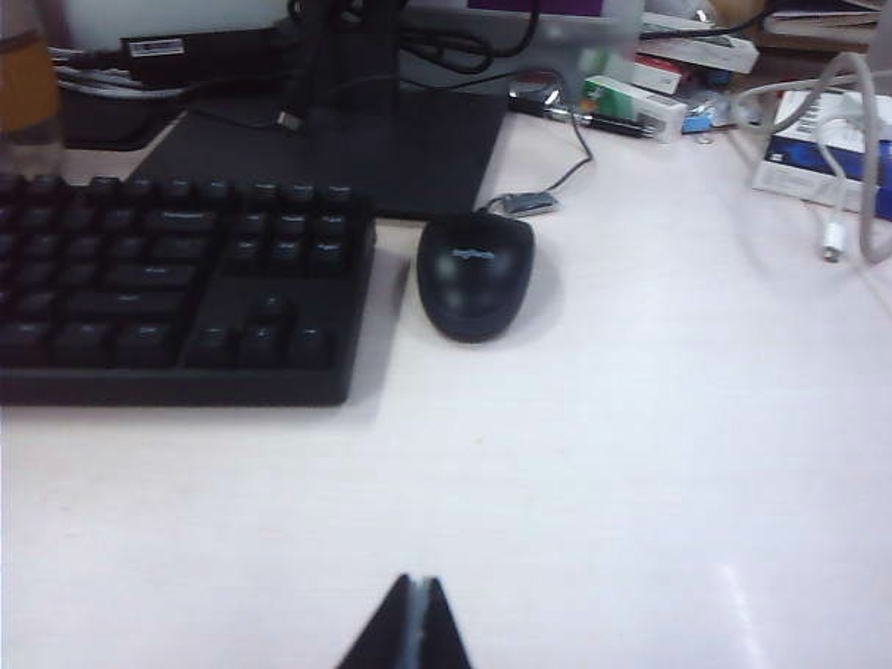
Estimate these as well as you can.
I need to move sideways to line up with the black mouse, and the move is 0.4 centimeters right.
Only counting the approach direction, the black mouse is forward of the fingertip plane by 23.3 centimeters.
